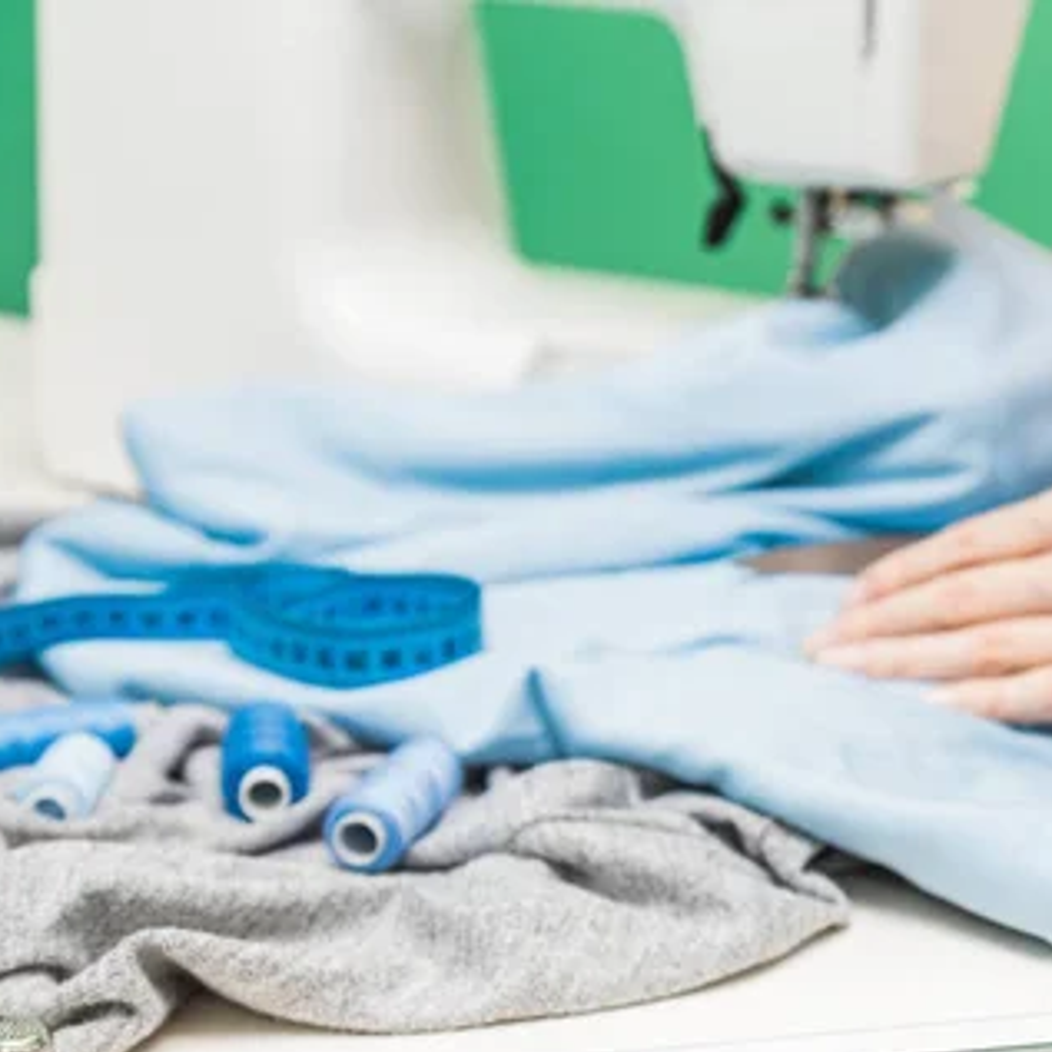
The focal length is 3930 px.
Camera distance of the spool of blue thread at (393, 808)?
A: 35 in
B: 17 in
-> A
